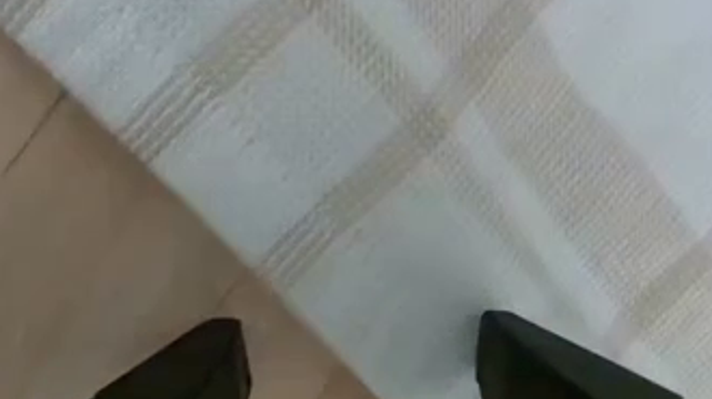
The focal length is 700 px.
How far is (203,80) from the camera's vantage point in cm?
9.8

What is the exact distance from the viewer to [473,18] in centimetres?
11.4

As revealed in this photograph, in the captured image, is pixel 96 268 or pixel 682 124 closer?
pixel 96 268

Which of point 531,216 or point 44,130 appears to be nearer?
point 44,130

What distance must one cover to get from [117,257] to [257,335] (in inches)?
0.98

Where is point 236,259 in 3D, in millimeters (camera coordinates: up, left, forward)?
(-9, 18, 104)

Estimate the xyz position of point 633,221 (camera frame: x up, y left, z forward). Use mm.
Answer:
(-4, -48, 129)

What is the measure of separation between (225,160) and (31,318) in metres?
0.04

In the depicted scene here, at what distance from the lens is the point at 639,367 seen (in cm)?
13.2

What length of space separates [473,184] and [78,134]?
0.06 metres

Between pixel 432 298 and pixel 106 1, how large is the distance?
6.7 cm

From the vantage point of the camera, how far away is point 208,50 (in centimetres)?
9.8

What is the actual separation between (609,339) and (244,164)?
0.07 m

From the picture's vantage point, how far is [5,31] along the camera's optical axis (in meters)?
0.09

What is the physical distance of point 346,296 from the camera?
0.361 ft

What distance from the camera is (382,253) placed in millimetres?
111

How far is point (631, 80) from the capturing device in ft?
0.41

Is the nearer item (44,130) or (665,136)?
(44,130)

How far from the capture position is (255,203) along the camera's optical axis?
10.2 centimetres

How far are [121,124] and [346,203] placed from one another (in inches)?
1.39

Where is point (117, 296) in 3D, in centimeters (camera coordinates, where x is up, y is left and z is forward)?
(-1.4, 3.4, 9.7)
